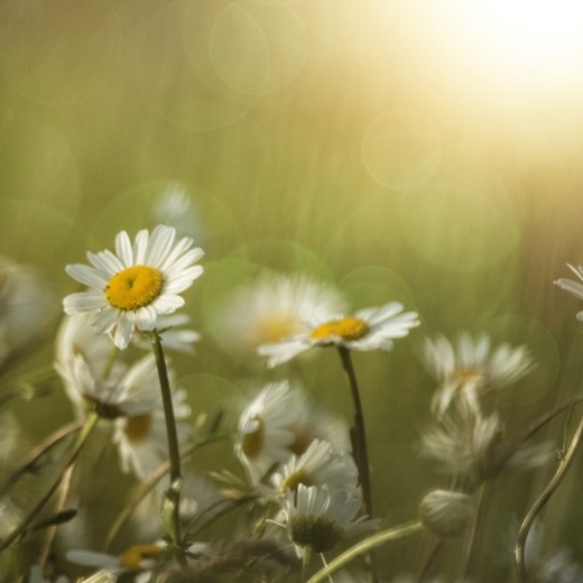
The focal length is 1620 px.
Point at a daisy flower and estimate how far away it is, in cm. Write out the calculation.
Position in the image: (346, 332)
Edge pixels: (259, 352), (416, 316)
Size in the image = √((416 − 259)² + (352 − 316)²) = 161 px
Physical size ≈ 4.7 cm
Distance = focal length × physical size / size in the image = 1620 × 4.7 / 161 = 47.3 cm
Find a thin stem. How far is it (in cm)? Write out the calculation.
Position in the image: (173, 454)
Edge pixels: (157, 331), (182, 562)
Size in the image = √((182 − 157)² + (562 − 331)²) = 232 px
Physical size ≈ 6.0 cm
Distance = focal length × physical size / size in the image = 1620 × 6.0 / 232 = 41.9 cm
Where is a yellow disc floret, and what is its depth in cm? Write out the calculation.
Position in the image: (340, 330)
Edge pixels: (308, 333), (368, 327)
Size in the image = √((368 − 308)² + (333 − 327)²) = 60 px
Physical size ≈ 1.7 cm
Distance = focal length × physical size / size in the image = 1620 × 1.7 / 60 = 45.9 cm
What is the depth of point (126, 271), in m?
0.458
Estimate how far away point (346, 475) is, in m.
0.441
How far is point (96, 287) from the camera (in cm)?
45.8
